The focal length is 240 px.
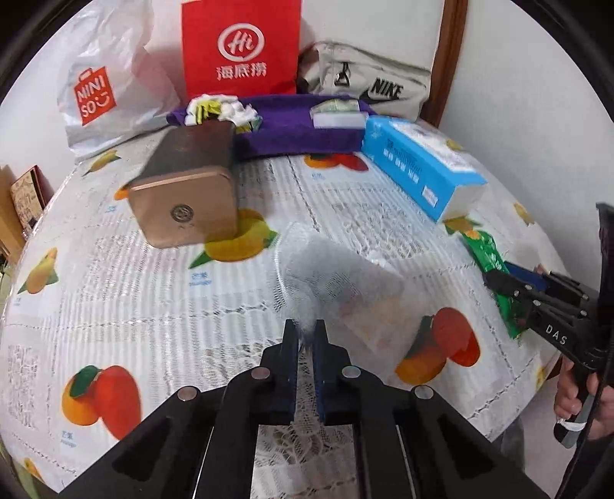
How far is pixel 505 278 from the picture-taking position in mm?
153

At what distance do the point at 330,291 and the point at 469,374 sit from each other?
12.5 cm

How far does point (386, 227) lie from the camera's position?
8.27 inches

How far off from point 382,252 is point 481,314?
109 millimetres

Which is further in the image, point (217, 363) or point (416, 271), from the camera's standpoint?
point (416, 271)

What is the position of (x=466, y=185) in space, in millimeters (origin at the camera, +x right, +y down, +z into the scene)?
(165, -82, 186)

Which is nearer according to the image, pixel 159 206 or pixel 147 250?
pixel 159 206

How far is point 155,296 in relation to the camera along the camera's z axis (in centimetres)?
14.5

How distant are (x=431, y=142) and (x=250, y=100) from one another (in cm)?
32.7

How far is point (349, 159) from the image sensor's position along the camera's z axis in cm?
28.5

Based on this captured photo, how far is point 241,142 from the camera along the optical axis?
0.233 meters

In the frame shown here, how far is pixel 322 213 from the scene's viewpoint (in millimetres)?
214

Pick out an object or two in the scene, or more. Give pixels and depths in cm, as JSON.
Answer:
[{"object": "flimsy white sachet", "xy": [338, 284], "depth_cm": 16.1}]

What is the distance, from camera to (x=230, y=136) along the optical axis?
0.181m

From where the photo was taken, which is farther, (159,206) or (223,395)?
(159,206)

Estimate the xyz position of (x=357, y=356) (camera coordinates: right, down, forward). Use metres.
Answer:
(0.033, 0.055, 0.133)

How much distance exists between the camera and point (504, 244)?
0.723ft

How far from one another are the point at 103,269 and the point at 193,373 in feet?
0.425
